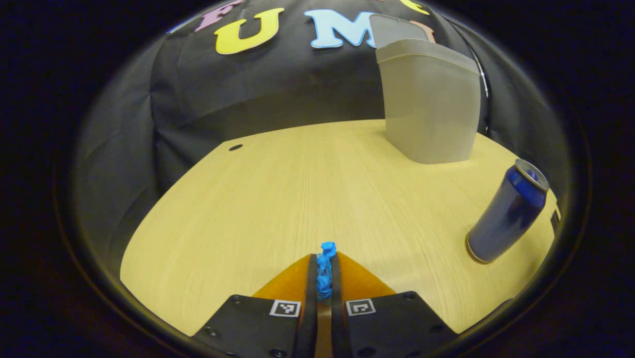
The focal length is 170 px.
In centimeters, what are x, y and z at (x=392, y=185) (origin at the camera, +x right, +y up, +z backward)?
(13.1, -1.3, -26.8)

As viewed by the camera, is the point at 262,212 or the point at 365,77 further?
the point at 365,77

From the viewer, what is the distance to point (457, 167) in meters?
0.28

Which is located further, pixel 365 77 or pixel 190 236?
pixel 365 77

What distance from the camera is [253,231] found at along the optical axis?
220 mm

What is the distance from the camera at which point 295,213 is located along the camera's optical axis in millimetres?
244

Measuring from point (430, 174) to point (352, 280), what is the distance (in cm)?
29.3

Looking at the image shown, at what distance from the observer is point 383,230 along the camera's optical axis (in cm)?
19.2

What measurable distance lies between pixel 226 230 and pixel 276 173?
0.582 ft

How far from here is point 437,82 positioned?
190 mm

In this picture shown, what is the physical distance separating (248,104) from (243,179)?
0.46 m

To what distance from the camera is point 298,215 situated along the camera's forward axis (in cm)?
24.1

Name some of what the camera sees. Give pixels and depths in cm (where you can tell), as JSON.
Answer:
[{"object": "blue crumpled paper", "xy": [325, 271], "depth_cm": 10.3}, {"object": "pop can", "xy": [508, 211]}, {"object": "garbage bin", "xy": [429, 105], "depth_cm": 22.6}, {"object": "desk", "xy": [260, 200], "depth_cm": 28.2}]

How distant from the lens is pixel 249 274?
0.510 feet

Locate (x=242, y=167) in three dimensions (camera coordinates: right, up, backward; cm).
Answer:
(-20.1, 3.5, -41.1)

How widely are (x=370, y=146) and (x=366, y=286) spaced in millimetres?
387

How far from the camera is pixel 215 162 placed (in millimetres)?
490

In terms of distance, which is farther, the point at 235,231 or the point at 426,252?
the point at 235,231
